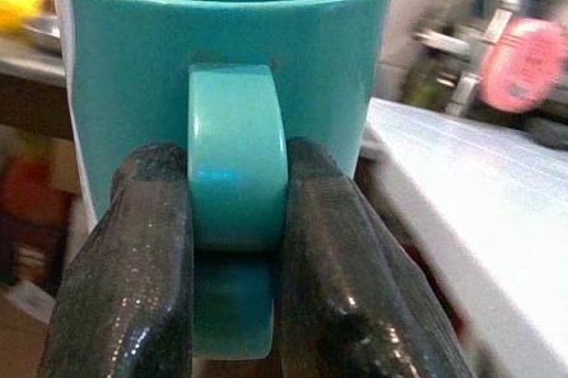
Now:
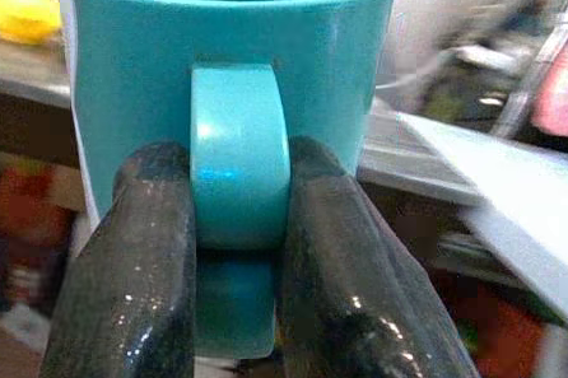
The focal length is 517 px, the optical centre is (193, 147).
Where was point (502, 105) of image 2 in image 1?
[454, 85]
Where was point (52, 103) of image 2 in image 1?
[9, 73]
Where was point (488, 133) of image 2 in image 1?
[443, 112]
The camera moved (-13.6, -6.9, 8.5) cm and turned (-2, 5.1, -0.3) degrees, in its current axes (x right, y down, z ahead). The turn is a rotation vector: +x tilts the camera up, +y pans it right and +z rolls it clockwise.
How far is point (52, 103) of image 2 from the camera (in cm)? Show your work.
In image 1: (9, 73)
Lens distortion: small
Corrected for the turn = (9, 73) rotated by (2, -5.1, 0.3) degrees = (-45, 50)
Parallax in x = -45 - 52 = -97 px
Pixels from centre = -45 - 193 = -238 px
Depth = (focal length * move right - pixels from centre * move ahead) / parallax = (517 * (-13.6) - (-238) * 8.5) / (-97) = (-7031.2 - (-2023)) / (-97) = -5008.2 / (-97) = 51.6 cm
